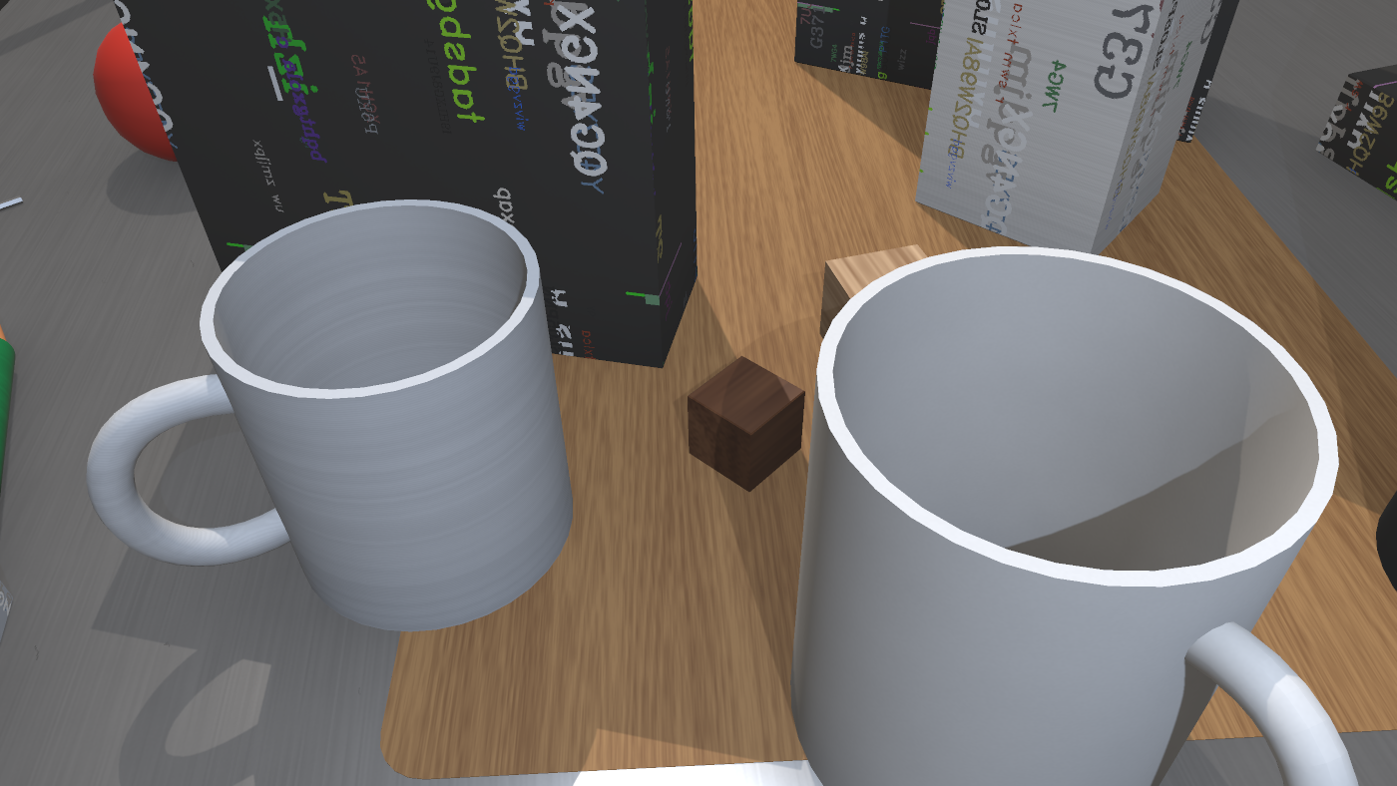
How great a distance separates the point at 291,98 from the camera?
0.312 m

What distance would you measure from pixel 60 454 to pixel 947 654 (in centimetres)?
29.0

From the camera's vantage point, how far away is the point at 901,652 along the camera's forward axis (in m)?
0.186

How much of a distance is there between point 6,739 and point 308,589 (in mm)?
77

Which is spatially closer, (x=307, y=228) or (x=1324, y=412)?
(x=1324, y=412)

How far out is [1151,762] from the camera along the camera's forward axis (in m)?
0.199

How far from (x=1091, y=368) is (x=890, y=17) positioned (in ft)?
1.035

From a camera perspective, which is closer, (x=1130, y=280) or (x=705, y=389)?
(x=1130, y=280)

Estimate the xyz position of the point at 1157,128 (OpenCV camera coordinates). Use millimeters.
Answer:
(172, -99, 385)

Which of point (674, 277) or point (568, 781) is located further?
point (674, 277)

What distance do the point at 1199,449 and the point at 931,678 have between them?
0.083 meters

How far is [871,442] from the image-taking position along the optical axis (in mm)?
243

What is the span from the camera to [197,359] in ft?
1.187

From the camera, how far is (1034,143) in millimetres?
380

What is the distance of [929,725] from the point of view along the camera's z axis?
194mm

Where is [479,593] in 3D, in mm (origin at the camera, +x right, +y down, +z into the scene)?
(-58, 53, 273)

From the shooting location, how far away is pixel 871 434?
9.48 inches
